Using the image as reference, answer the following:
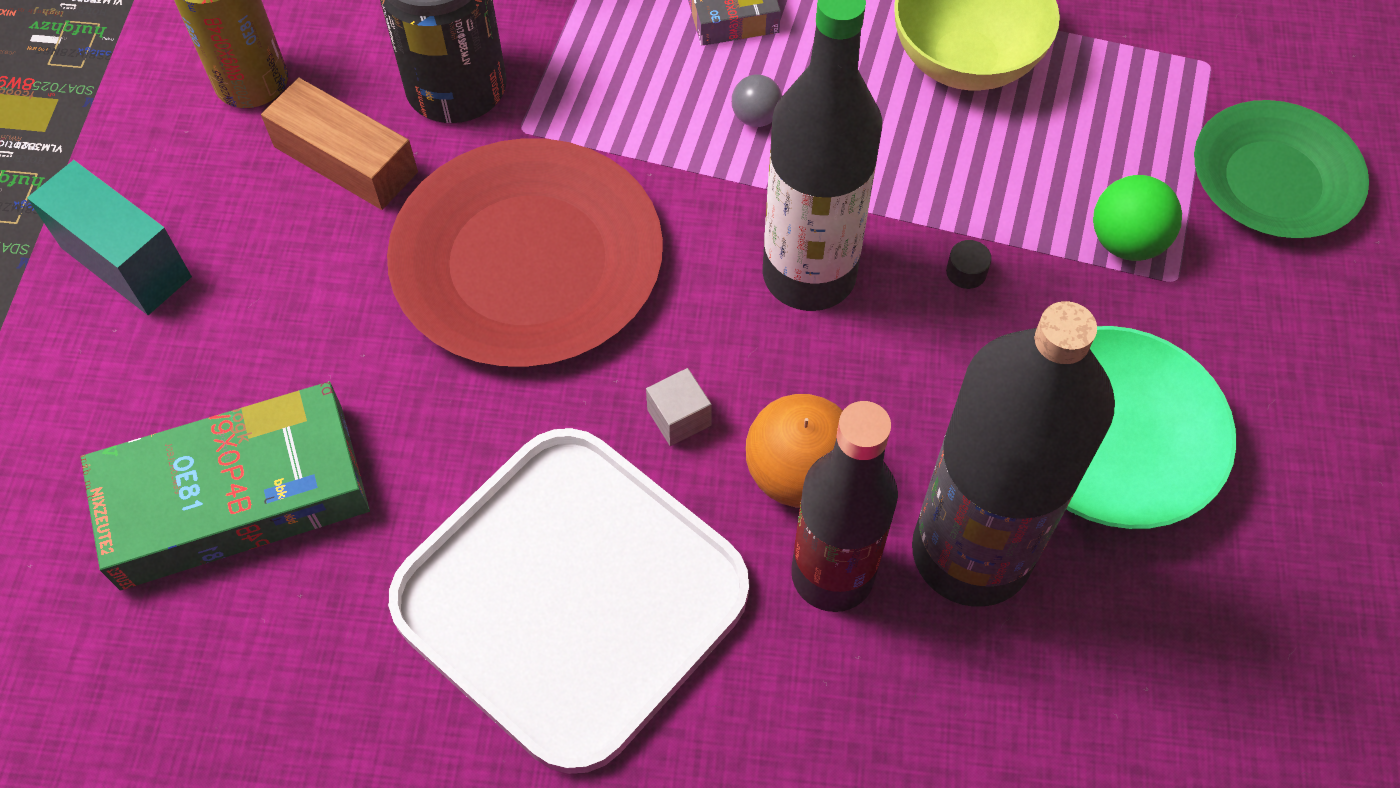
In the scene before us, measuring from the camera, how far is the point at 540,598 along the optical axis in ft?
3.364

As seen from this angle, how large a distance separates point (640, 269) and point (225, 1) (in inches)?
15.15

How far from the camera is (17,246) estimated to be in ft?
7.244

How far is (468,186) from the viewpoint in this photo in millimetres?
1187

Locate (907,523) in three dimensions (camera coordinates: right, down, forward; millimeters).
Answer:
(151, 94, 1056)

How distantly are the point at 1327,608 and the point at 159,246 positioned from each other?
0.901 meters

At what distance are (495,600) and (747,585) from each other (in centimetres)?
17.9

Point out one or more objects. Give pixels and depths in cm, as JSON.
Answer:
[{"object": "box", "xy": [222, 486], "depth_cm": 102.6}]

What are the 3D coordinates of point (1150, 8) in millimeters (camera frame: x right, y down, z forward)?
(403, -345, 1295)

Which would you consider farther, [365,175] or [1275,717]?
[365,175]

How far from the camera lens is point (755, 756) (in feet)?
3.198

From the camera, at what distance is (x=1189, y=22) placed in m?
1.287

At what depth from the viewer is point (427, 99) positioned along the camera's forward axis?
120.4cm

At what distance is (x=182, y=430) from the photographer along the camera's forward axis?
104.7 cm

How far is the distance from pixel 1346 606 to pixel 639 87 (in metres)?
0.696

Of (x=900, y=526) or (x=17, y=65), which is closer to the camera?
(x=900, y=526)

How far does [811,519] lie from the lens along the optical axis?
2.999 ft

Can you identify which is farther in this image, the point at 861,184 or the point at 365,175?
the point at 365,175
